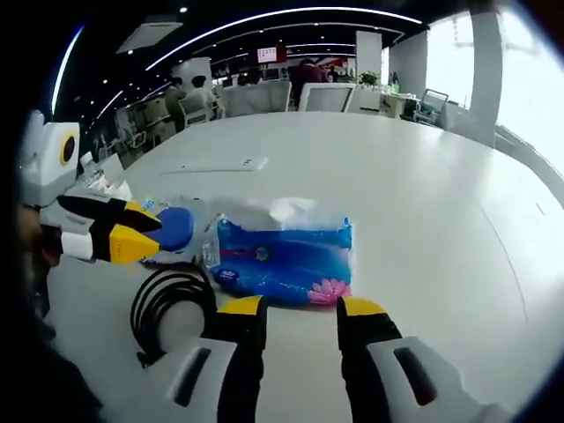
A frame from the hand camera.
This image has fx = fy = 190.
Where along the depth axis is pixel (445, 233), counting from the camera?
Approximately 0.210 m.
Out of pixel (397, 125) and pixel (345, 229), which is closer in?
pixel (345, 229)
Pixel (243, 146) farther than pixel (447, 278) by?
About 0.320 m.
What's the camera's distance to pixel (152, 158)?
0.574 m or so.
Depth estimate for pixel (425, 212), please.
0.246 m, roughly.
